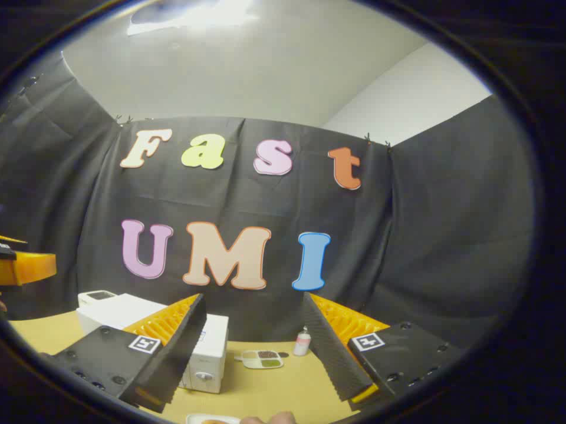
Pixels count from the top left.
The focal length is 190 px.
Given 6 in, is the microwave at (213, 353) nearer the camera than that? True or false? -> False
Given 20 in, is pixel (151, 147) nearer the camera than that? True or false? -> False
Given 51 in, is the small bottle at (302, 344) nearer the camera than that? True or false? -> True
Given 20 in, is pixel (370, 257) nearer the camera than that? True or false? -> False
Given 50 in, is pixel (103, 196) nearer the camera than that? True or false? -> True
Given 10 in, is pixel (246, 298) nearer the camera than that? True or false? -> False
